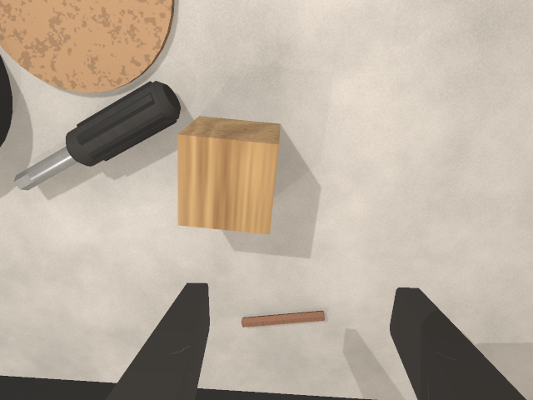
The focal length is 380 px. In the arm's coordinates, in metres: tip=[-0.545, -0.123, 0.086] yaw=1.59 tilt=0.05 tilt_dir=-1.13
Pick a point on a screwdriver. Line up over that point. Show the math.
Screwdriver: pixel (109, 132)
Going straight down, the gripper lands at: (293, 173)
Offset right in the image ≈ -0.087 m
Offset up in the image ≈ 0.024 m
Image right, in the arm's axes = (cos(yaw), sin(yaw)) = (cos(1.59), sin(1.59)) = (-0.019, 1.000)
Image up, in the arm's axes = (-sin(yaw), cos(yaw)) = (-1.000, -0.019)
Move = offset right × image right + offset up × image up = -0.087 × (-0.019, 1.000) + 0.024 × (-1.000, -0.019) = (-0.022, -0.087) m
Target = tip + move = (-0.545, -0.123) + (-0.022, -0.087) = (-0.567, -0.210) m
Length of the move = √((-0.022)² + (-0.087)²) = 0.090 m
Lined up already (within 0.02 m)? 0.090 ≥ 0.02, so no
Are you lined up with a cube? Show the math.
Cube: pixel (227, 174)
Going straight down, the gripper lands at: (293, 173)
Offset right in the image ≈ -0.029 m
Offset up in the image ≈ 0.012 m
Image right, in the arm's axes = (cos(yaw), sin(yaw)) = (cos(1.59), sin(1.59)) = (-0.019, 1.000)
Image up, in the arm's axes = (-sin(yaw), cos(yaw)) = (-1.000, -0.019)
Move = offset right × image right + offset up × image up = -0.029 × (-0.019, 1.000) + 0.012 × (-1.000, -0.019) = (-0.011, -0.029) m
Target = tip + move = (-0.545, -0.123) + (-0.011, -0.029) = (-0.556, -0.152) m
Length of the move = √((-0.011)² + (-0.029)²) = 0.031 m
Lined up (within 0.02 m)? 0.031 ≥ 0.02, so no
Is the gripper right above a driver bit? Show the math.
Driver bit: pixel (283, 318)
Going straight down, the gripper lands at: (293, 173)
Offset right in the image ≈ -0.001 m
Offset up in the image ≈ -0.093 m
Image right, in the arm's axes = (cos(yaw), sin(yaw)) = (cos(1.59), sin(1.59)) = (-0.019, 1.000)
Image up, in the arm's axes = (-sin(yaw), cos(yaw)) = (-1.000, -0.019)
Move = offset right × image right + offset up × image up = -0.001 × (-0.019, 1.000) + (-0.093) × (-1.000, -0.019) = (0.093, 0.001) m
Target = tip + move = (-0.545, -0.123) + (0.093, 0.001) = (-0.452, -0.122) m
Length of the move = √(0.093² + 0.001²) = 0.093 m
Lined up (within 0.02 m)? 0.093 ≥ 0.02, so no
